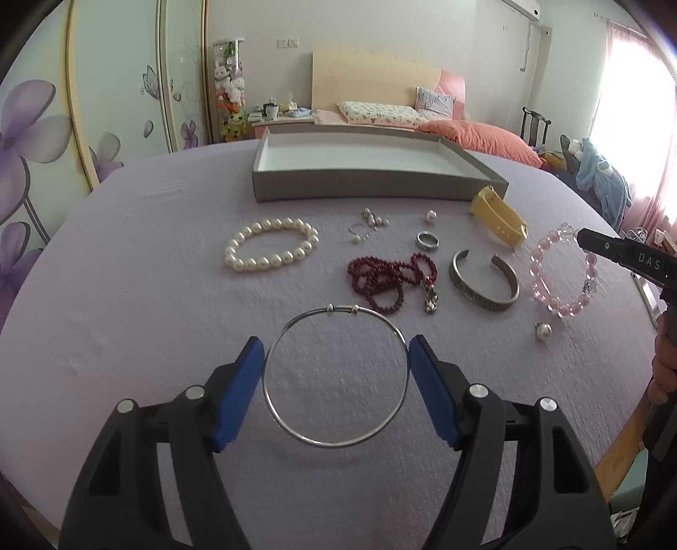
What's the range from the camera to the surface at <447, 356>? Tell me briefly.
Depth: 149 mm.
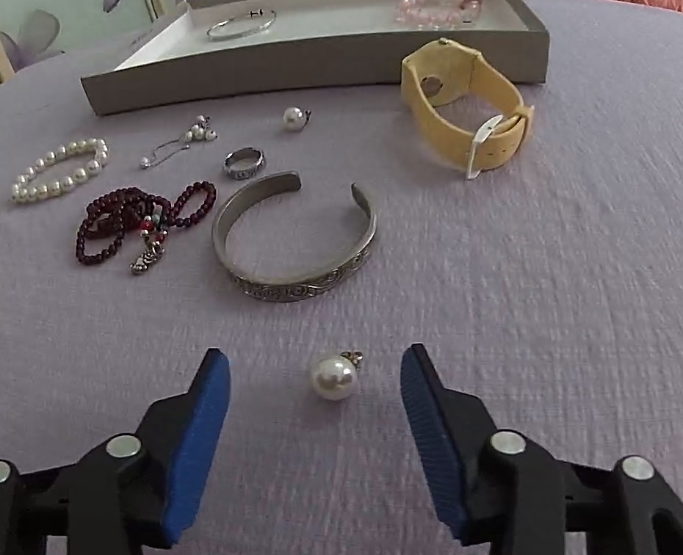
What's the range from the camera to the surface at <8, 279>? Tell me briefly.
Depth: 189 mm.
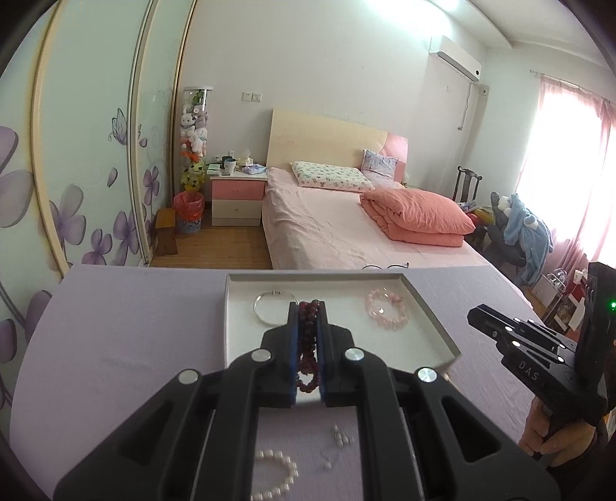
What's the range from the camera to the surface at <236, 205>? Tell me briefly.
Depth: 1905 mm.
